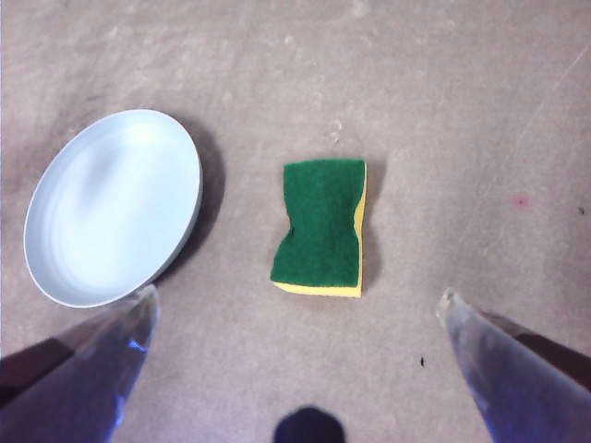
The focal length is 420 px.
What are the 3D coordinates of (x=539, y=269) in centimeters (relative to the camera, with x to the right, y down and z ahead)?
(15.6, 3.2, 27.7)

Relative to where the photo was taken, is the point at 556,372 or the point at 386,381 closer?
the point at 556,372

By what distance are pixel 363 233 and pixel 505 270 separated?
102 mm

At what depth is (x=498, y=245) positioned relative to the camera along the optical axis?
0.29 m

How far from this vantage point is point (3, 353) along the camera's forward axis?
0.41 meters

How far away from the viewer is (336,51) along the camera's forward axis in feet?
1.29

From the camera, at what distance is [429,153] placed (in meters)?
0.33

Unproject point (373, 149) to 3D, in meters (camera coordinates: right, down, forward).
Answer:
(0.059, -0.059, 0.347)

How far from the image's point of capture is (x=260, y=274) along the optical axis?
0.34 metres

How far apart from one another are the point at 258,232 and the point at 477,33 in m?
0.25

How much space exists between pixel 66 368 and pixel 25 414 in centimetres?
1.3

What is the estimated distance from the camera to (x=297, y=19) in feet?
1.39

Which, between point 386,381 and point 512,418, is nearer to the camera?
point 512,418

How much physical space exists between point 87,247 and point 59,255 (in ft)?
0.09

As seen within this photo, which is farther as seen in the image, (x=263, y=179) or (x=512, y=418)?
(x=263, y=179)

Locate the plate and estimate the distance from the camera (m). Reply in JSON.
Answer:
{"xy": [112, 208], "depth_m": 0.413}

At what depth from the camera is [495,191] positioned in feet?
0.99

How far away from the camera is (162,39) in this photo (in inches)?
19.07
